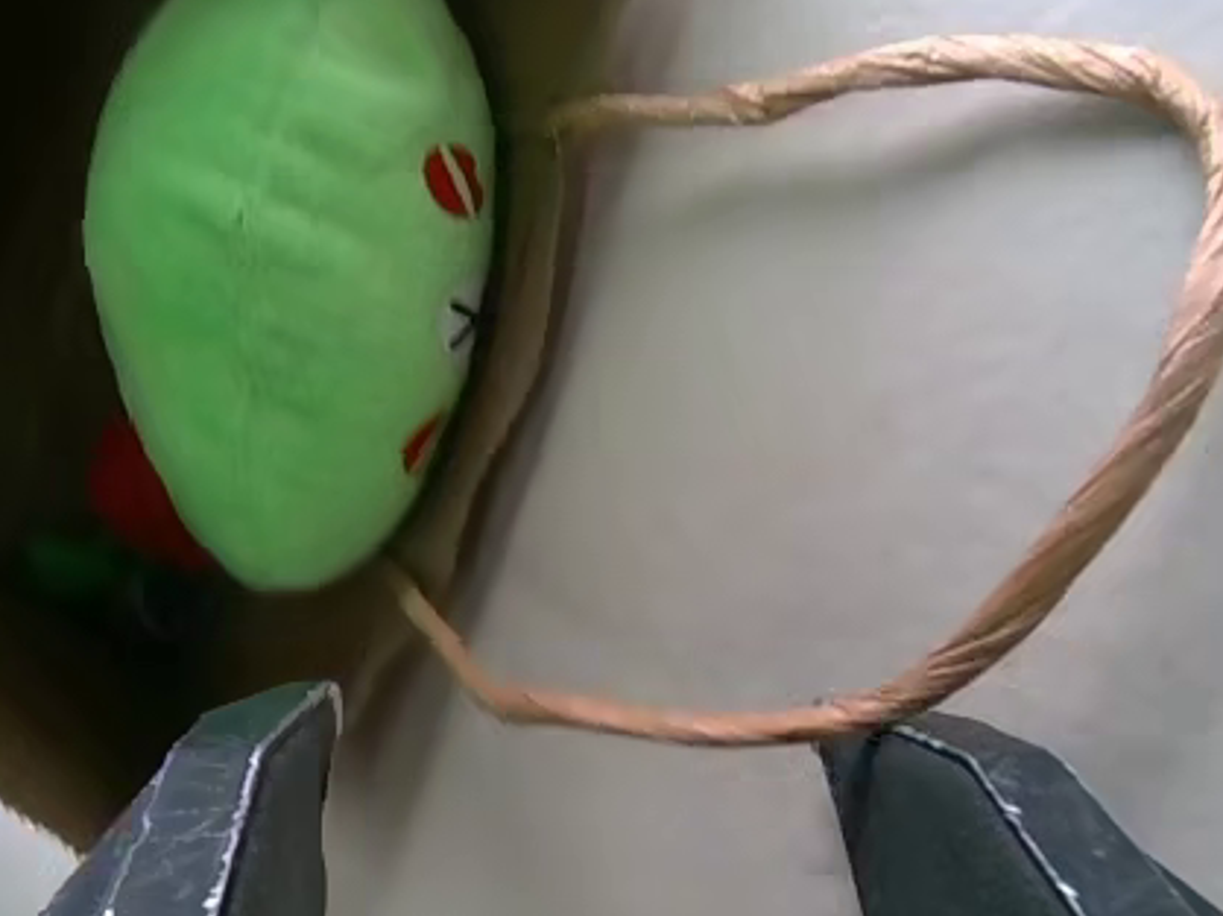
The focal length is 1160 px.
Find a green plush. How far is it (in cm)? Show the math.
Pixel: (288, 212)
Endpoints: (86, 244), (490, 244)
Size in pixels = 490 − 86 = 404 px
Real size ≈ 5.3 cm
Depth = focal length × real size / size in pixels = 1160 × 5.3 / 404 = 15.2 cm
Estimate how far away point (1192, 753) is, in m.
0.09
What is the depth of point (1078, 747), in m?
0.10
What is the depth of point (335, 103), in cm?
13.9
